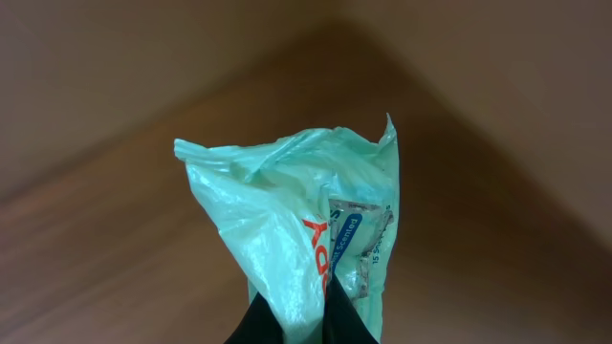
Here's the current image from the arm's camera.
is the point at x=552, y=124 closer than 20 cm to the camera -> nope
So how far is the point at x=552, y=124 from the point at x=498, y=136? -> 6 cm
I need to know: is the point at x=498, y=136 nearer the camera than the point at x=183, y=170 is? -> nope
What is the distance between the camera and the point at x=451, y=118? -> 42 cm
